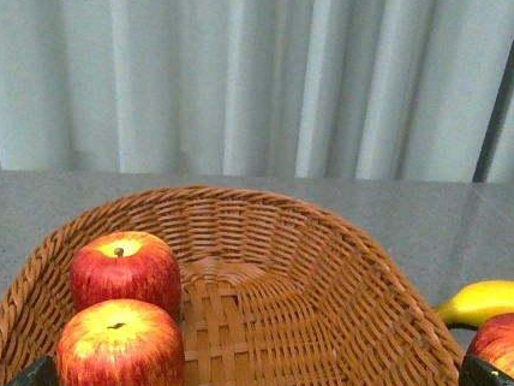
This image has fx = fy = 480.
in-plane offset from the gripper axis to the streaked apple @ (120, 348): 5.0cm left, 8.1cm down.
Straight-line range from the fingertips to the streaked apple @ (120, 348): 14.0cm.
